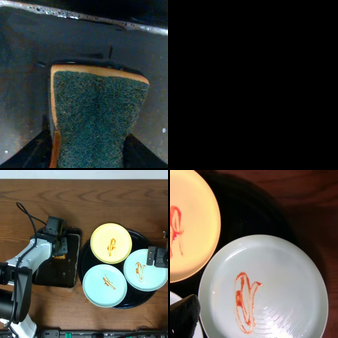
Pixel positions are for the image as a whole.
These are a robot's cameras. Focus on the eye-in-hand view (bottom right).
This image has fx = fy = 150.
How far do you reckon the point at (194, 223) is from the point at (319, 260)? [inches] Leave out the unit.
8.1

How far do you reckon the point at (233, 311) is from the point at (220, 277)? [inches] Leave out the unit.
2.2

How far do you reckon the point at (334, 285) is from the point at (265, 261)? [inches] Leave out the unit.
4.4

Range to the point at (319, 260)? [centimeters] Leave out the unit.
22.7

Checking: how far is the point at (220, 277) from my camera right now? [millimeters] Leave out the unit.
239

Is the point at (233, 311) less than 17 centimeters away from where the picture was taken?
no

